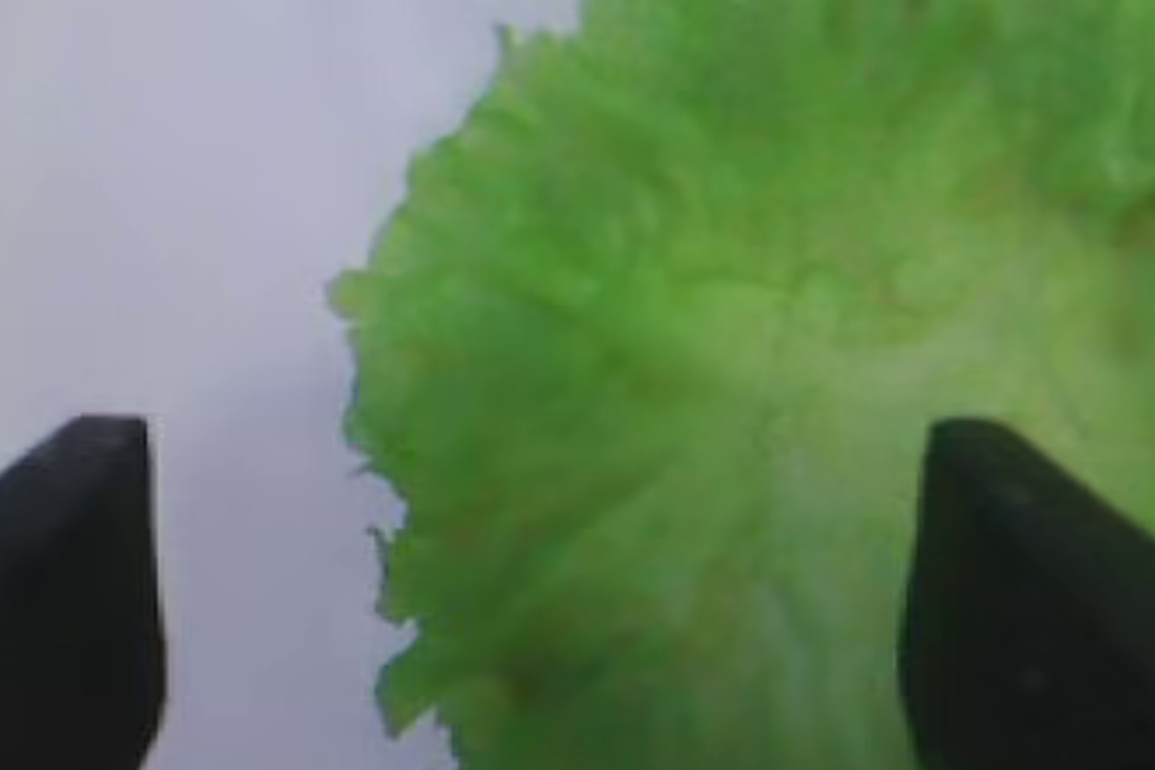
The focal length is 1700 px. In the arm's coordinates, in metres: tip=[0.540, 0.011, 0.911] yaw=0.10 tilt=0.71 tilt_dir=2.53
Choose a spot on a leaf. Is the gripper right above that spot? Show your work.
Leaf: pixel (915, 250)
Going straight down, the gripper lands at: (813, 485)
Offset right in the picture ≈ 0.010 m
Offset up in the picture ≈ 0.023 m
Picture right, in the arm's axes = (cos(yaw), sin(yaw)) = (cos(0.10), sin(0.10)) = (0.995, 0.100)
Picture up, in the arm's axes = (-sin(yaw), cos(yaw)) = (-0.100, 0.995)
Move = offset right × picture right + offset up × picture up = 0.010 × (0.995, 0.100) + 0.023 × (-0.100, 0.995) = (0.008, 0.024) m
Goal = tip + move = (0.540, 0.011) + (0.008, 0.024) = (0.548, 0.035) m
Length of the move = √(0.008² + 0.024²) = 0.025 m
Lined up (within 0.02 m)? 0.025 ≥ 0.02, so no
